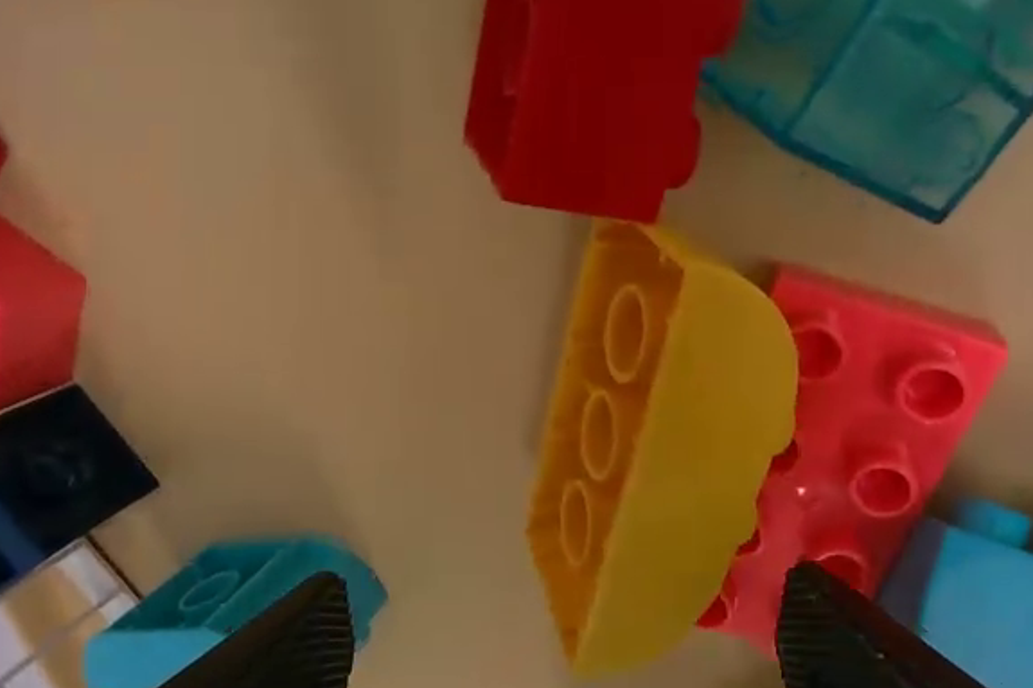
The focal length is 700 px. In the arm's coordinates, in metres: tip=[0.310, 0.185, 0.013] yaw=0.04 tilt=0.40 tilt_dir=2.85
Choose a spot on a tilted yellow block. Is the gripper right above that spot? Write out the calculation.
Tilted yellow block: at (676, 462)
Going straight down, the gripper lands at: (569, 602)
Gap right in the picture ≈ 0.013 m
Gap up in the picture ≈ 0.024 m
Picture right, in the arm's axes = (cos(yaw), sin(yaw)) = (cos(0.04), sin(0.04)) = (0.999, 0.040)
Picture up, in the arm's axes = (-sin(yaw), cos(yaw)) = (-0.040, 0.999)
Move = gap right * picture right + gap up * picture up = 0.013 * (0.999, 0.040) + 0.024 * (-0.040, 0.999) = (0.012, 0.024) m
New position = tip + move = (0.310, 0.185) + (0.012, 0.024) = (0.322, 0.209) m
Distance to move = sqrt(0.012^2 + 0.024^2) = 0.027 m
Lined up (within 0.02 m)? 0.027 >= 0.02, so no
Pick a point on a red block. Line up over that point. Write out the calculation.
Red block: at (611, 69)
Going straight down, the gripper lands at: (569, 602)
Gap right in the picture ≈ 0.004 m
Gap up in the picture ≈ 0.068 m
Picture right, in the arm's axes = (cos(yaw), sin(yaw)) = (cos(0.04), sin(0.04)) = (0.999, 0.040)
Picture up, in the arm's axes = (-sin(yaw), cos(yaw)) = (-0.040, 0.999)
Move = gap right * picture right + gap up * picture up = 0.004 * (0.999, 0.040) + 0.068 * (-0.040, 0.999) = (0.001, 0.068) m
New position = tip + move = (0.310, 0.185) + (0.001, 0.068) = (0.311, 0.253) m
Distance to move = sqrt(0.001^2 + 0.068^2) = 0.068 m
Lined up already (within 0.02 m)? 0.068 >= 0.02, so no
